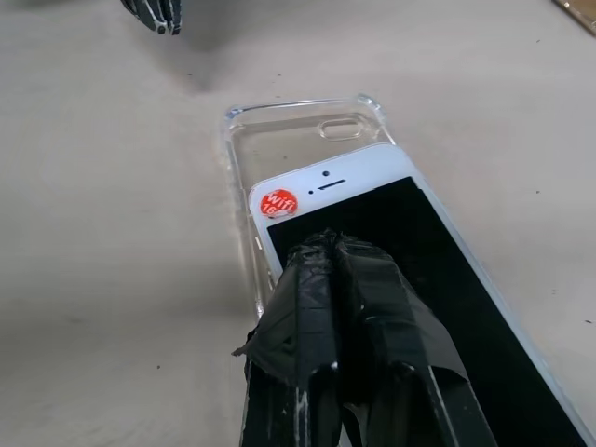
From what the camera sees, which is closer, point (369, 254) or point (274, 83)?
point (369, 254)

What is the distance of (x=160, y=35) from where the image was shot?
13.6 centimetres

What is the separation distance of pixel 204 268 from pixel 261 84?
0.228ft

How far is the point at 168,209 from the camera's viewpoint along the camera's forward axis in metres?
0.11

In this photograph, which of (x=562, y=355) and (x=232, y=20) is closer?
(x=562, y=355)

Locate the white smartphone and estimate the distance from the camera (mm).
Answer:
(362,182), 121 mm

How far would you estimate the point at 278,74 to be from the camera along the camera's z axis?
132 millimetres

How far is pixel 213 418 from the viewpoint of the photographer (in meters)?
0.08

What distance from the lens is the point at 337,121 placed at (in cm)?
12.7

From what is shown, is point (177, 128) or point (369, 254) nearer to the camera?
point (369, 254)

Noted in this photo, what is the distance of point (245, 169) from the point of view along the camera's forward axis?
11.6cm

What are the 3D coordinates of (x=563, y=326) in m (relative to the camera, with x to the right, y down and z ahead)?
(0.074, 0.028, 0.100)

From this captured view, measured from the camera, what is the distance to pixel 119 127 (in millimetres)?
118

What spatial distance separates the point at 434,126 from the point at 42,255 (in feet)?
0.42

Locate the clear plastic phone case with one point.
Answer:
(303,127)

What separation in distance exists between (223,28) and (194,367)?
12.1 centimetres

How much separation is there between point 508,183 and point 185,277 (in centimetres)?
10.5

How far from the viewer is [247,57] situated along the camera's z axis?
0.14m

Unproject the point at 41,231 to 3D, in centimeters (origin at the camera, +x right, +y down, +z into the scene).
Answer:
(-7.0, 0.2, 10.2)
